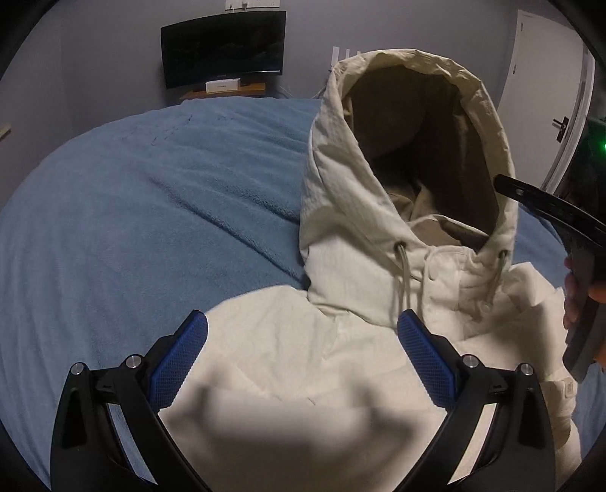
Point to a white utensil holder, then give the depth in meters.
not in the image
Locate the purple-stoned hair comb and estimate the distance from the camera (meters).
not in this picture
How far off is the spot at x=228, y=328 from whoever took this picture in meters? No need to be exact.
approximately 0.18 m
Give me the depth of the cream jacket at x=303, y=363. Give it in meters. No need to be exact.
approximately 0.17 m
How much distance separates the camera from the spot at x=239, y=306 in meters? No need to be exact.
approximately 0.19 m
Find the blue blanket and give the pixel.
x=152, y=212
